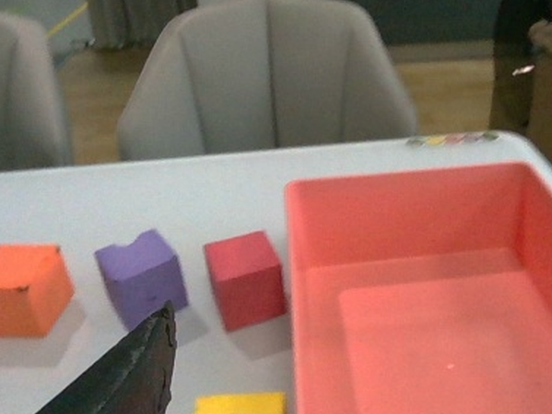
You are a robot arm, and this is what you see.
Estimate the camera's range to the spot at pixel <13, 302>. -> 54.4 cm
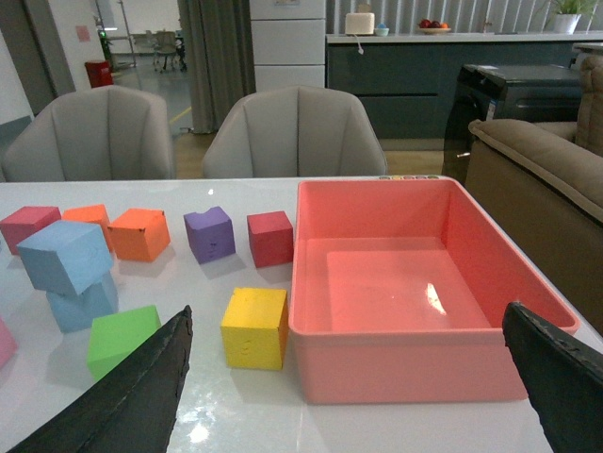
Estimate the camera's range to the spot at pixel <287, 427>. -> 35.3 cm
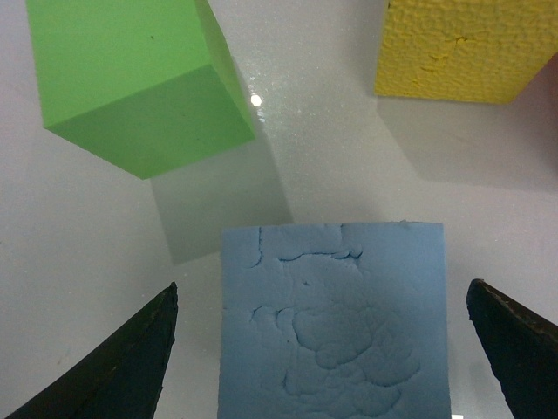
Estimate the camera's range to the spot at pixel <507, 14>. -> 11.1 cm
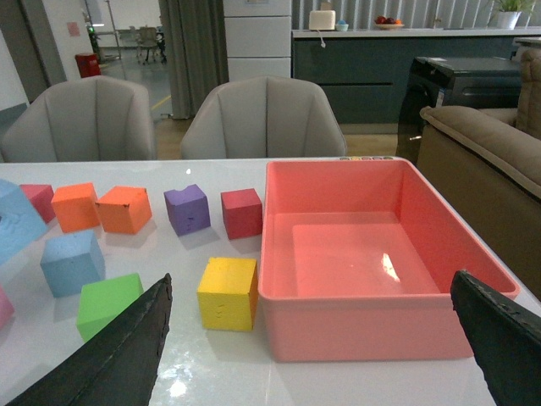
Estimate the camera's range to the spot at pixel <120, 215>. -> 57.1 cm
